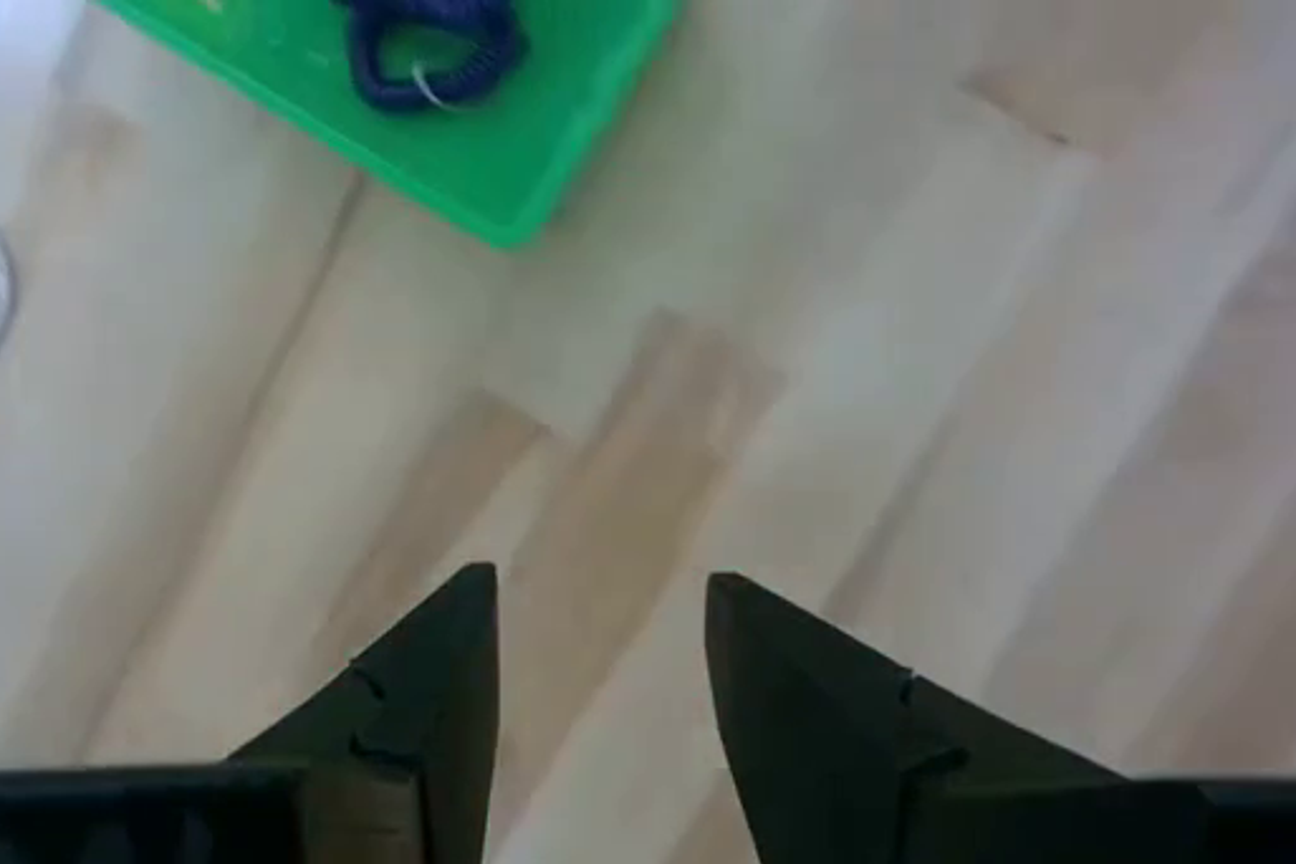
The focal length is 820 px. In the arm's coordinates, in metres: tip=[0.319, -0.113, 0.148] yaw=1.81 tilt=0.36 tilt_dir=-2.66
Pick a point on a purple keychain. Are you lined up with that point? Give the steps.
Purple keychain: pixel (433, 39)
Going straight down, the gripper lands at: (614, 519)
Error right in the picture ≈ -0.057 m
Error up in the picture ≈ 0.154 m
Picture right, in the arm's axes = (cos(yaw), sin(yaw)) = (cos(1.81), sin(1.81)) = (-0.237, 0.972)
Picture up, in the arm's axes = (-sin(yaw), cos(yaw)) = (-0.972, -0.237)
Move = error right × picture right + error up × picture up = -0.057 × (-0.237, 0.972) + 0.154 × (-0.972, -0.237) = (-0.136, -0.092) m
New position = tip + move = (0.319, -0.113) + (-0.136, -0.092) = (0.183, -0.205) m
Distance to move = √((-0.136)² + (-0.092)²) = 0.164 m
Lined up (within 0.02 m)? 0.164 ≥ 0.02, so no
